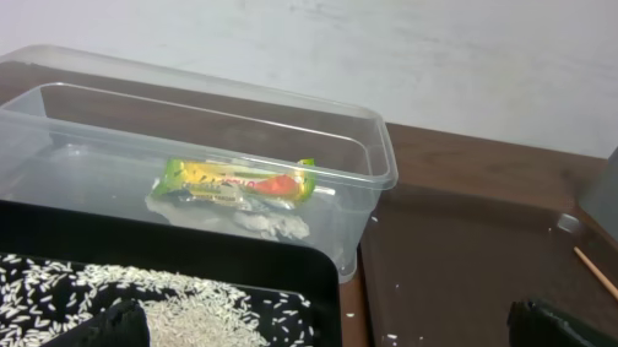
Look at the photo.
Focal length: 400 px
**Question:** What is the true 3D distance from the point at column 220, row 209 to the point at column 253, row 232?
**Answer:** Approximately 3.2 centimetres

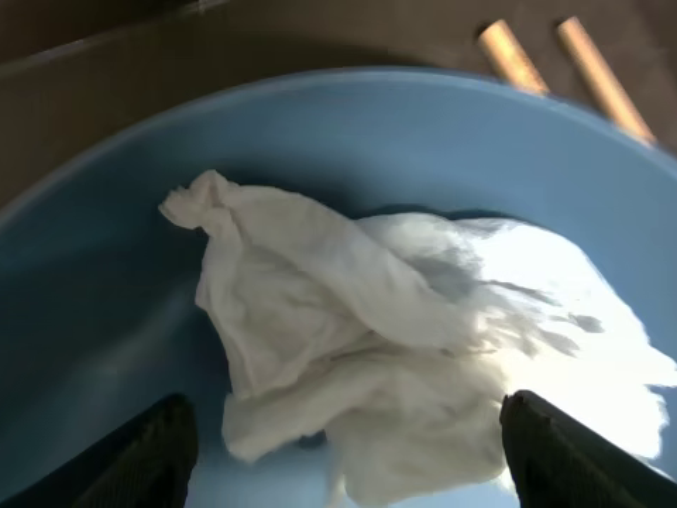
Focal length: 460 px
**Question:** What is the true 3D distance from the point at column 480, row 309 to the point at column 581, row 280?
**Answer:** Approximately 2.8 centimetres

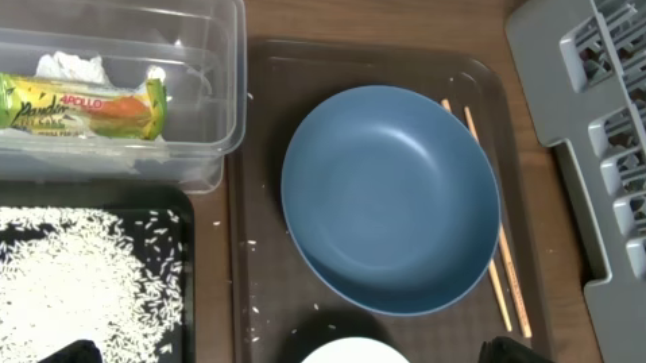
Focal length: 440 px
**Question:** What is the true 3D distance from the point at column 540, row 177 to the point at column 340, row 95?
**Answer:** Approximately 25.5 centimetres

